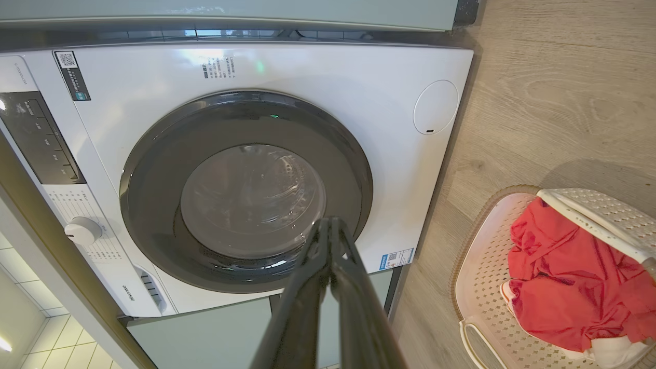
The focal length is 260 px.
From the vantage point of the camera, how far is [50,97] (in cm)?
34.8

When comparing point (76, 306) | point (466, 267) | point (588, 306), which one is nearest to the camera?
point (588, 306)

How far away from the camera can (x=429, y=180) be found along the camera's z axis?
2.122 feet

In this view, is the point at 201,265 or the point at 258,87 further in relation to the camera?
the point at 201,265

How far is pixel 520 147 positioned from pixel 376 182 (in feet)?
0.936

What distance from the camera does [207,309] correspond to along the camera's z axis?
666 mm

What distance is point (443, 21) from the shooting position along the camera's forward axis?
0.471 m

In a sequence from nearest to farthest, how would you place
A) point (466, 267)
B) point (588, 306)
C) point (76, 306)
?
1. point (588, 306)
2. point (466, 267)
3. point (76, 306)

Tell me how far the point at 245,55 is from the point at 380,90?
248 mm

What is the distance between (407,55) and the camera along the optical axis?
0.469m

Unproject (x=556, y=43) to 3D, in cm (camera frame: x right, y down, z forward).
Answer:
(36.4, -22.5, 38.7)

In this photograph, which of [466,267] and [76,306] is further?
[76,306]

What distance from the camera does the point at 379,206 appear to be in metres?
0.637

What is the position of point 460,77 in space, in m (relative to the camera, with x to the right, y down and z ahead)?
(0.274, -0.223, 0.523)

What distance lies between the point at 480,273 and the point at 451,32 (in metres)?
0.474

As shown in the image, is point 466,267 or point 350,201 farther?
point 350,201

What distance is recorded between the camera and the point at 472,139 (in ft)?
1.870

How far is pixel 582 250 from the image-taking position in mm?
324

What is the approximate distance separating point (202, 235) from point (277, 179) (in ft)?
0.676

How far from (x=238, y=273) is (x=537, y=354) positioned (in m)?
0.590

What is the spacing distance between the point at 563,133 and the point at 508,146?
0.324ft

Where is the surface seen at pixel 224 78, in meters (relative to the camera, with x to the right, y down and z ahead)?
(-0.164, -0.169, 0.399)

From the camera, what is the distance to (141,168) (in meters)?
0.412
